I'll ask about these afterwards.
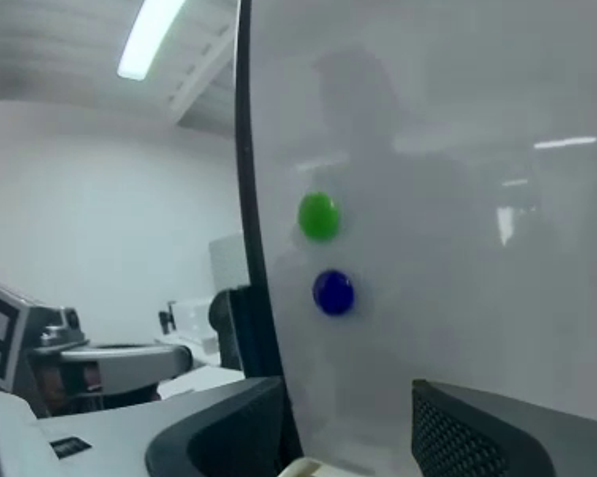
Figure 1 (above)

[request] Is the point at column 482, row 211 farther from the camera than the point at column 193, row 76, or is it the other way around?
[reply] The point at column 193, row 76, I'd say.
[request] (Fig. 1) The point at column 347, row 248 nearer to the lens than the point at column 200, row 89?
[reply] Yes
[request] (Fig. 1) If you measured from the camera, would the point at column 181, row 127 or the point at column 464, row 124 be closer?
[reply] That would be the point at column 464, row 124.
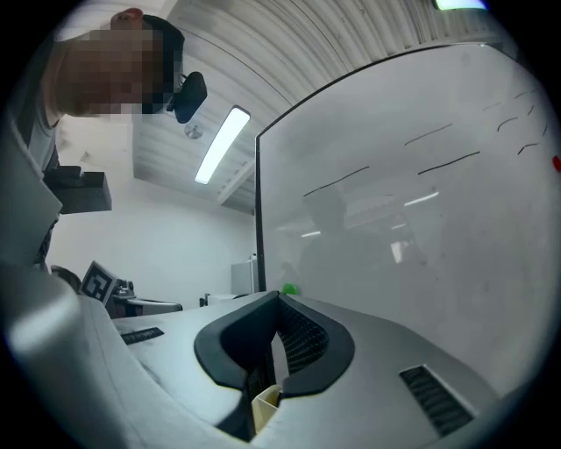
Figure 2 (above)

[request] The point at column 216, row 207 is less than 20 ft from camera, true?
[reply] Yes
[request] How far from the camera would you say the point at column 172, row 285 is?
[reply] Roughly 5.3 ft from the viewpoint.
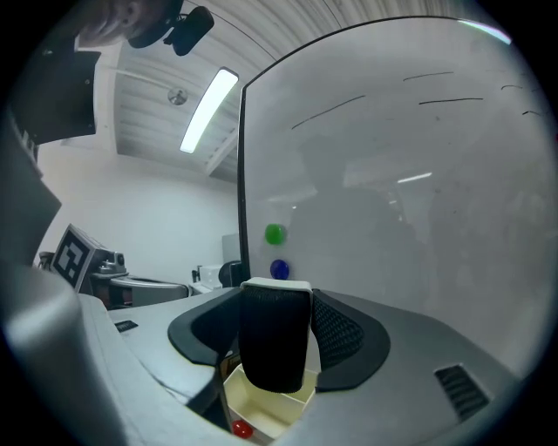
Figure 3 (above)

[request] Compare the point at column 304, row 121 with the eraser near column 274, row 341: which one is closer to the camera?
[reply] I'd say the eraser near column 274, row 341.
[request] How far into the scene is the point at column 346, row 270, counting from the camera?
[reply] That's 0.4 ft.
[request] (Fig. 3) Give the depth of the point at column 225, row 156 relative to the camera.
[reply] The depth is 6.7 ft.
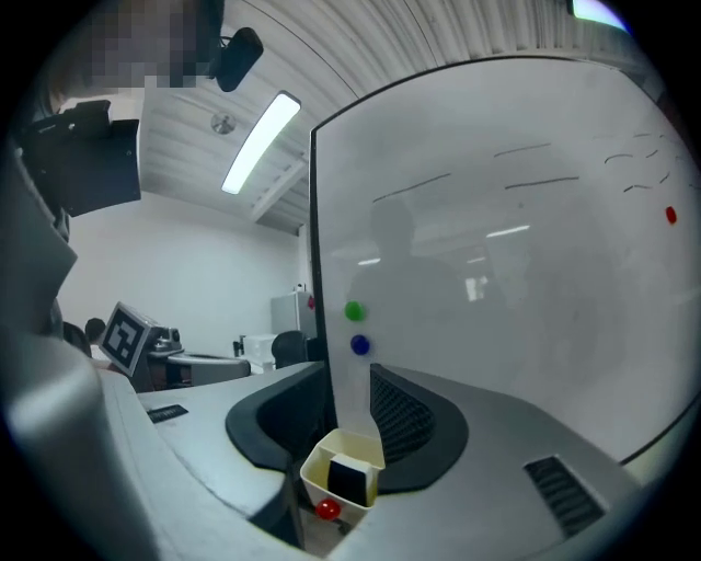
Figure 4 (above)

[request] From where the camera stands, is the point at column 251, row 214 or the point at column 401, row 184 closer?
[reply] That would be the point at column 401, row 184.
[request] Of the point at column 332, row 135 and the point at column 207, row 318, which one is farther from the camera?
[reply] The point at column 207, row 318, I'd say.
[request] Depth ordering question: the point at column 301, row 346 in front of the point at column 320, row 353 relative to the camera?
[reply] No
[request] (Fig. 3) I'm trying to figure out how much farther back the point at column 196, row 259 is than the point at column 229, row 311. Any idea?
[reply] I'd say 6.3 ft.
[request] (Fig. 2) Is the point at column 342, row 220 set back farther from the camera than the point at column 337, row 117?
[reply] No
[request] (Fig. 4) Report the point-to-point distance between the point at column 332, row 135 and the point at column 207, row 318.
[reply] Approximately 7.8 ft.
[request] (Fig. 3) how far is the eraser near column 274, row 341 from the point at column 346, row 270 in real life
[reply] 0.3 ft
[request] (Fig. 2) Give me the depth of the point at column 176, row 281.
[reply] It's roughly 5.5 ft from the lens.
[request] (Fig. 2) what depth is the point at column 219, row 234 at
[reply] 8.2 ft or so.
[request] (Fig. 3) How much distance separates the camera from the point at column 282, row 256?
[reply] The depth is 0.6 ft.
